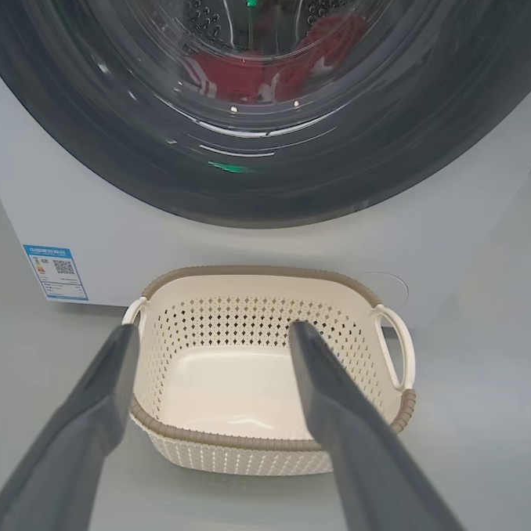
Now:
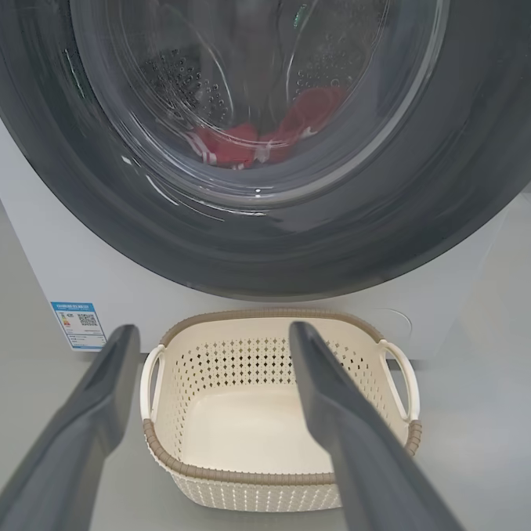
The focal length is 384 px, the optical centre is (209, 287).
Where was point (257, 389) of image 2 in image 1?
[243, 350]
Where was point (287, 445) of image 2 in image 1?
[273, 408]
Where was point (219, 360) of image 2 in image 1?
[205, 318]
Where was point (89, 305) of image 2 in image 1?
[66, 251]
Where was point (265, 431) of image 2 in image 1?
[249, 393]
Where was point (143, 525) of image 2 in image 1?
[117, 483]
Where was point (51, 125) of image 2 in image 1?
[25, 31]
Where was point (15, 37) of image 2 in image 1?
out of view
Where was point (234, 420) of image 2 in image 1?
[217, 381]
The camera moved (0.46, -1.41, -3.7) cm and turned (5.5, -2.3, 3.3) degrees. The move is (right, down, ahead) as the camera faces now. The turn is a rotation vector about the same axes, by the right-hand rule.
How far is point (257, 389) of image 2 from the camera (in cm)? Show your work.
Match in image 1: (243, 350)
Lens distortion: small
Without the rotation = (243, 350) rotated by (-5.5, 2.3, -3.3) degrees = (264, 386)
Shift in x = 264 − 257 = 7 px, too small to triangulate
Estimated depth ≈ 55.4 cm
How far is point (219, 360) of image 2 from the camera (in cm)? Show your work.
Match in image 1: (205, 318)
Lens distortion: small
Without the rotation = (205, 318) rotated by (-5.5, 2.3, -3.3) degrees = (223, 355)
Shift in y = 355 − 360 = -5 px, too small to triangulate
Estimated depth ≈ 54.6 cm
